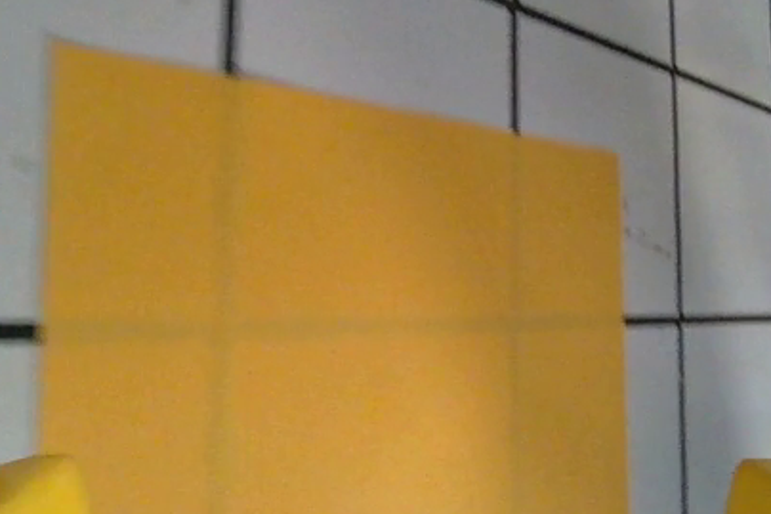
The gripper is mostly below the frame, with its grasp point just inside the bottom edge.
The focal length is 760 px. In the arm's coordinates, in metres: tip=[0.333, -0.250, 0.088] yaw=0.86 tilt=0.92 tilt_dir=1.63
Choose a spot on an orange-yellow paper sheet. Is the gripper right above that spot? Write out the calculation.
Orange-yellow paper sheet: at (333, 352)
Where the gripper would land: (134, 425)
Error right in the image ≈ 0.048 m
Error up in the image ≈ 0.013 m
Image right, in the arm's axes = (cos(yaw), sin(yaw)) = (cos(0.86), sin(0.86)) = (0.652, 0.758)
Image up, in the arm's axes = (-sin(yaw), cos(yaw)) = (-0.758, 0.652)
Move = error right · image right + error up · image up = 0.048 · (0.652, 0.758) + 0.013 · (-0.758, 0.652) = (0.021, 0.045) m
Goal = tip + move = (0.333, -0.250) + (0.021, 0.045) = (0.354, -0.205) m
Length of the move = √(0.021² + 0.045²) = 0.050 m
Lined up (within 0.02 m)? 0.050 ≥ 0.02, so no
